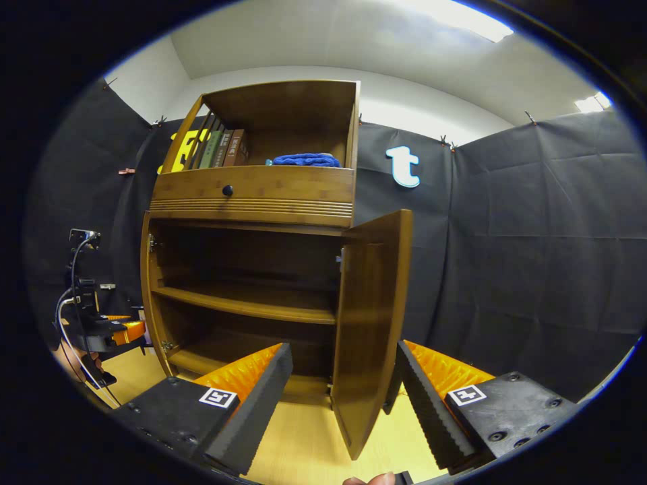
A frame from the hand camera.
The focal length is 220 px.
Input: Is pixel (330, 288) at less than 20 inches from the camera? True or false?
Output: false
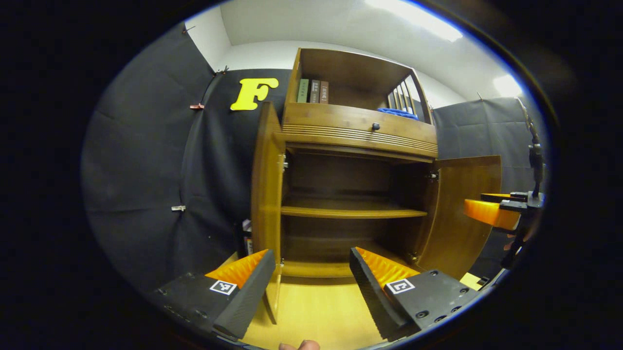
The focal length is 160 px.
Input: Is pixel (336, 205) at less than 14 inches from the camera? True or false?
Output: false
